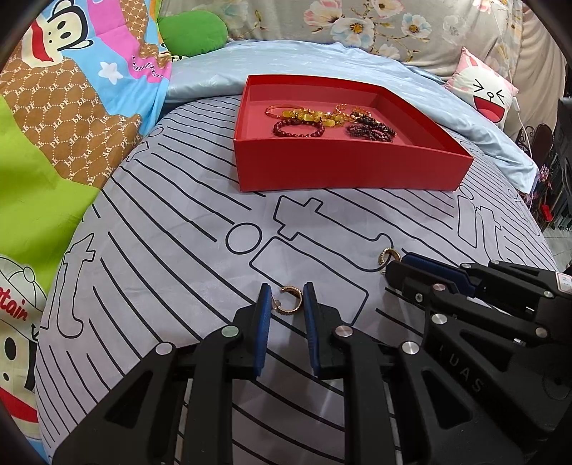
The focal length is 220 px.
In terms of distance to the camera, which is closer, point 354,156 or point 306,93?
point 354,156

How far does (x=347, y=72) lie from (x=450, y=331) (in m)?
0.553

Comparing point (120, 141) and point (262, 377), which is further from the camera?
point (120, 141)

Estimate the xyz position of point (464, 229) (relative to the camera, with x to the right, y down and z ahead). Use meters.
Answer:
(0.178, -0.003, 0.167)

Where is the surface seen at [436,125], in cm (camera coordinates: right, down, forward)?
(19.1, -13.6, 20.7)

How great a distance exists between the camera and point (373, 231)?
0.522ft

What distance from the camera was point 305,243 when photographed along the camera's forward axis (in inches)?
5.92

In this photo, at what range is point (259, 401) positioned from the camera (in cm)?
8.9

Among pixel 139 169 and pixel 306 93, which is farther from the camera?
pixel 306 93

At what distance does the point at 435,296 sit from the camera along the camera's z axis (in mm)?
84

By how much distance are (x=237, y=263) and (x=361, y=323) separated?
86 millimetres

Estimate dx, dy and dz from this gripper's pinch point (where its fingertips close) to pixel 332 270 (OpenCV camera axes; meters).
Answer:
(0.030, -0.010, 0.008)

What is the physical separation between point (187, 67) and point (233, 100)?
10.60 inches

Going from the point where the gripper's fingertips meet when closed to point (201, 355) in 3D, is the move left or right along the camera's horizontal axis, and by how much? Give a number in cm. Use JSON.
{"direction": "left", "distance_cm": 2.8}

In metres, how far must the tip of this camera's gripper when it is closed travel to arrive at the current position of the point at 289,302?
0.009

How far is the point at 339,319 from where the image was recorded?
0.090 metres

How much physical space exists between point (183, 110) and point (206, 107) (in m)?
0.041

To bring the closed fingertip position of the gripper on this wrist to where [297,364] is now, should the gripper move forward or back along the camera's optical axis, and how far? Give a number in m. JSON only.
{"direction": "back", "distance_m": 0.027}

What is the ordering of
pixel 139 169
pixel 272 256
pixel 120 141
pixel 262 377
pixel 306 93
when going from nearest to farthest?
pixel 262 377, pixel 272 256, pixel 139 169, pixel 120 141, pixel 306 93

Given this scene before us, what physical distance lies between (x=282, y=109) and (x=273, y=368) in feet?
1.053

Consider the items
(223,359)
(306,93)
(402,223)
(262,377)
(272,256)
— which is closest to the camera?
(223,359)

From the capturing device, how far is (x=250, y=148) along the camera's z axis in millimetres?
144

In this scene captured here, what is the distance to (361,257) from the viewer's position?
145mm

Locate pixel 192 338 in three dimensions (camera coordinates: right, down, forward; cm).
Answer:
(-5.3, 6.0, 10.6)

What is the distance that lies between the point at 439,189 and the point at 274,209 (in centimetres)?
18.2

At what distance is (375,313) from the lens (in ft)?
0.398

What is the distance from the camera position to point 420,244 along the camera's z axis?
154mm
